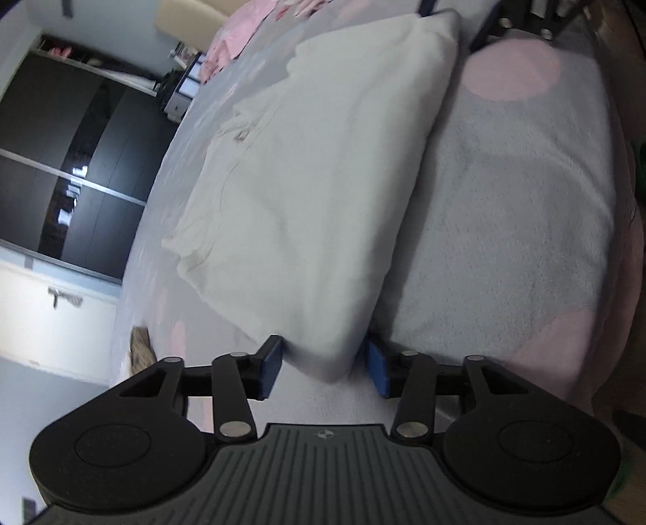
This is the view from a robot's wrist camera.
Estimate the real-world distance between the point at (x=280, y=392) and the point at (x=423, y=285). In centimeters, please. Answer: 12cm.
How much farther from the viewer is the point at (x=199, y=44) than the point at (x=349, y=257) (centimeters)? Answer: 118cm.
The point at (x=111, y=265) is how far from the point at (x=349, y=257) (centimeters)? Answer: 264cm.
